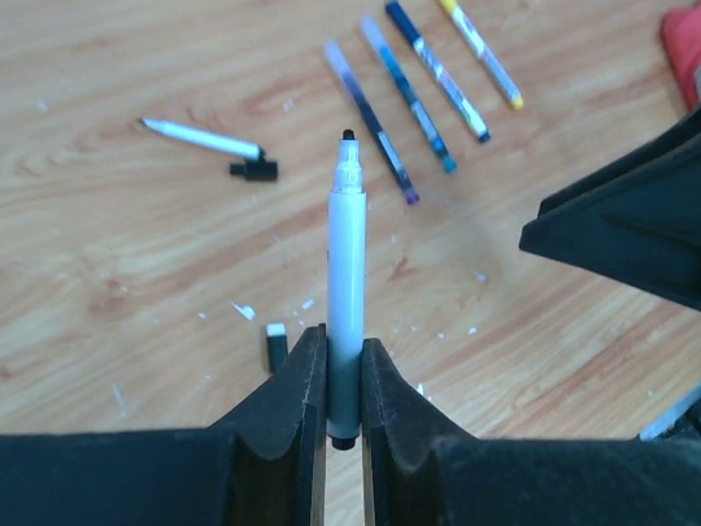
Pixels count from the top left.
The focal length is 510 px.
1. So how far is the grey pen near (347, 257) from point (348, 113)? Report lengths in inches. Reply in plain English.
A straight line from the grey pen near (347, 257) to point (348, 113) would be 11.3 inches long.
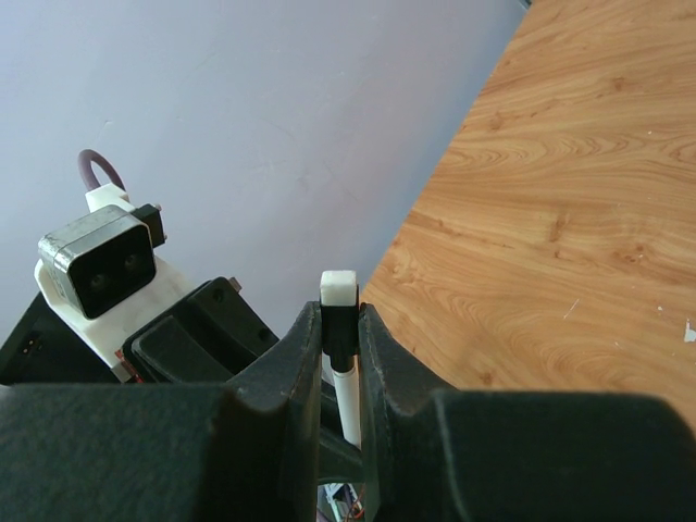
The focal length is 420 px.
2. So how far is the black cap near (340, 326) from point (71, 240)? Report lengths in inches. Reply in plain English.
A straight line from the black cap near (340, 326) to point (71, 240) would be 5.2 inches long.
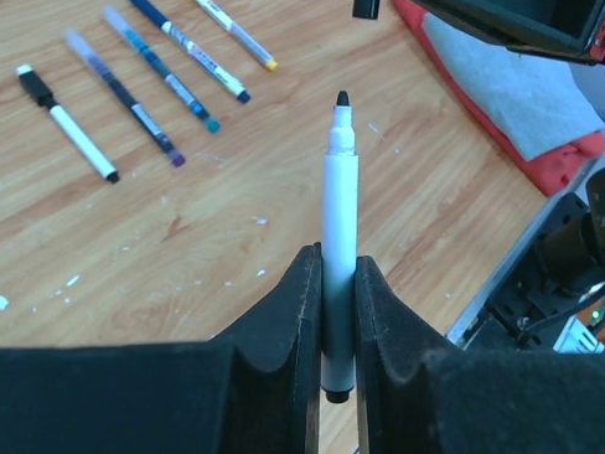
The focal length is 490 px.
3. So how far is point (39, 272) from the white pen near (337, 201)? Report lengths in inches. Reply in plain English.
A straight line from point (39, 272) to the white pen near (337, 201) would be 10.6 inches long.
